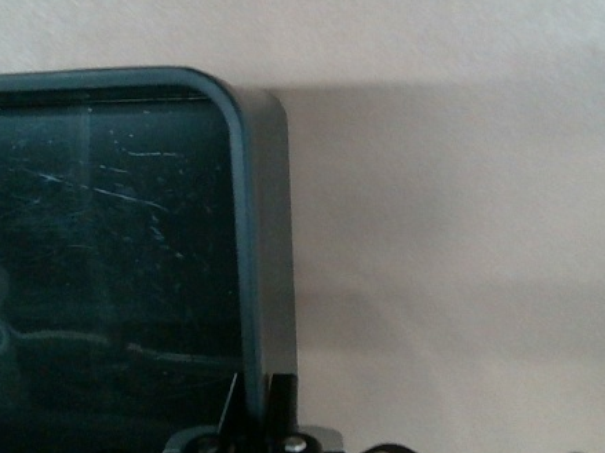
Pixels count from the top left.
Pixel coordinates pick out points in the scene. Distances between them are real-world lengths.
The straight-line distance between the spot at 583,252 and the spot at 460,409 is 9 cm.
The straight-line distance between the spot at 301,218 and the spot at 296,130 is 4 cm.
The straight-line distance between the spot at 285,112 and the spot at 234,302 is 8 cm.
The distance from the camera to the spot at 105,267 is 23 cm.
Relative to the camera, the spot at 234,302 sits at a depth of 23 cm.
The camera is separated from the spot at 301,218 by 23 cm.
The image puts the spot at 583,252 at a depth of 22 cm.
